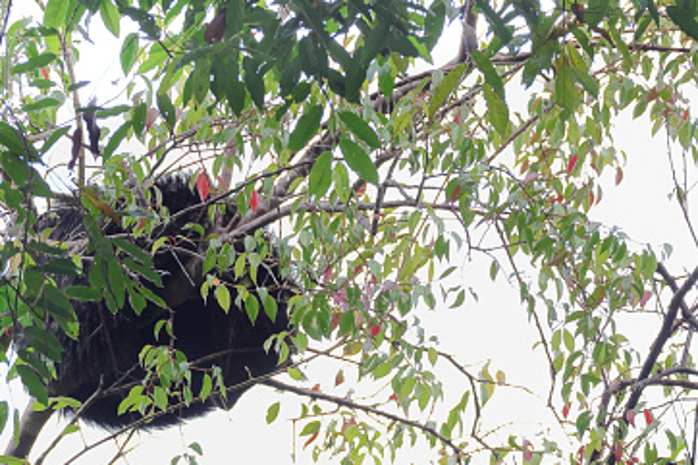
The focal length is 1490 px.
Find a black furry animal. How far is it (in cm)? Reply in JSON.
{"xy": [184, 311], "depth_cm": 332.7}
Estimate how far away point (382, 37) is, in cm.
198.4
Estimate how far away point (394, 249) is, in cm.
320.4
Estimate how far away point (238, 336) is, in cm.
333.1
